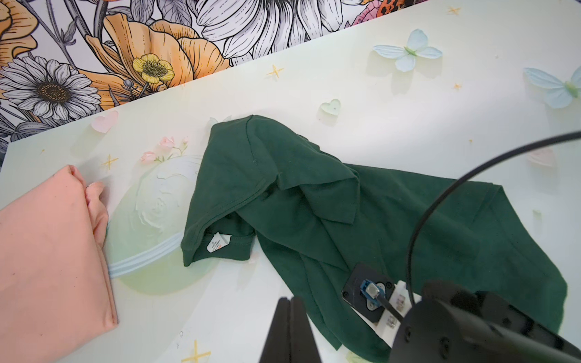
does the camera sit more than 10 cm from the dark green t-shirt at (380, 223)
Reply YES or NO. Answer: YES
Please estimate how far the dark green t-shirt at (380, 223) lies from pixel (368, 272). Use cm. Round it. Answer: approx. 12 cm
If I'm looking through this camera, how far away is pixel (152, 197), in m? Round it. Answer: approx. 0.36 m
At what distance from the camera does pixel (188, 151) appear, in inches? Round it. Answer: approx. 15 in
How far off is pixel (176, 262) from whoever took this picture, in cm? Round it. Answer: approx. 31 cm
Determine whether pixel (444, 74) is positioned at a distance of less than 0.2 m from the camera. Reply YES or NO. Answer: NO
